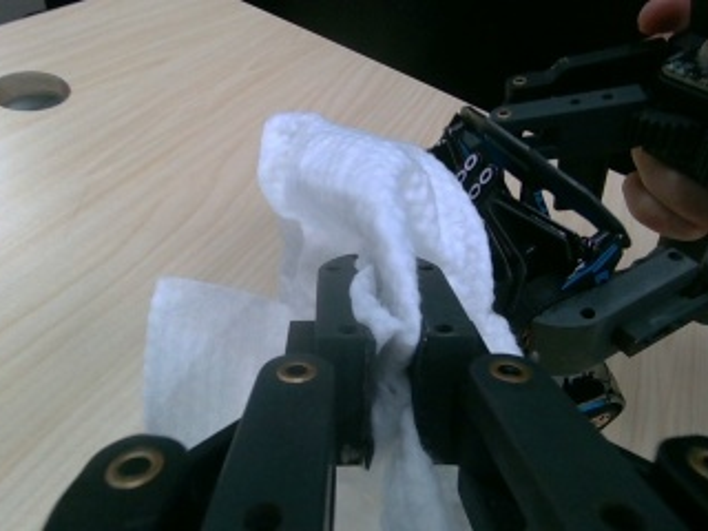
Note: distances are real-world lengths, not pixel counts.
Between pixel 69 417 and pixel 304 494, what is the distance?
0.611 feet

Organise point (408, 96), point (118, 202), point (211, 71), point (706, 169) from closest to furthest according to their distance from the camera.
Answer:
point (706, 169) → point (118, 202) → point (211, 71) → point (408, 96)

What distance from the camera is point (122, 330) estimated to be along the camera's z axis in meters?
0.223

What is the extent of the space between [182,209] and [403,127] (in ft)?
0.661

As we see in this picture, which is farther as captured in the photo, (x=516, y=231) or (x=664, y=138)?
(x=664, y=138)

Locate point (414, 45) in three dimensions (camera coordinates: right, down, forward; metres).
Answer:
(0.068, -0.250, 0.548)

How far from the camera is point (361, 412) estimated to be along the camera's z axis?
0.267 feet

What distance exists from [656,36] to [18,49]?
0.403 meters

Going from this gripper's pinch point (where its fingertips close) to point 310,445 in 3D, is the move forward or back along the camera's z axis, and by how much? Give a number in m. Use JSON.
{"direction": "back", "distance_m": 0.057}

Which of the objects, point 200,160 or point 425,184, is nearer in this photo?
point 425,184

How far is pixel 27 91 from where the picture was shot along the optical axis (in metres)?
0.336

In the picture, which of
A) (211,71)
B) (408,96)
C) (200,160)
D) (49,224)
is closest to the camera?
(49,224)

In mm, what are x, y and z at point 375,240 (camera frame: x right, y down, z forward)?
(4, -5, 99)

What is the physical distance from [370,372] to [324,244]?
0.134 feet

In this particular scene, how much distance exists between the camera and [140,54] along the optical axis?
1.237ft

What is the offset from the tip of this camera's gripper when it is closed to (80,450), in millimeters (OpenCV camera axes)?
(-114, 67, 72)

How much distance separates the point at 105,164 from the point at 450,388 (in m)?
0.283

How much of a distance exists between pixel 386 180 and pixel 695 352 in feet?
0.979

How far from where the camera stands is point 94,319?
223 mm

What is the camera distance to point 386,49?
1.835 feet

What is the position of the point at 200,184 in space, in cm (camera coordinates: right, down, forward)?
(-9.7, -5.1, 29.9)

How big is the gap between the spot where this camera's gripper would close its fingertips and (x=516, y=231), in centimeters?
4.2

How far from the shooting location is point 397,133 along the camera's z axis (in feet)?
1.279

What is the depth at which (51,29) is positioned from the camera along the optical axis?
37.0 centimetres

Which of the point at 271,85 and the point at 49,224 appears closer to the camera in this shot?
the point at 49,224

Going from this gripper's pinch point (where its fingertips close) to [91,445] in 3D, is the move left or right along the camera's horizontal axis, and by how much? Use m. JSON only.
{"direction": "left", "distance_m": 0.110}

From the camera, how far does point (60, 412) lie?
193 millimetres
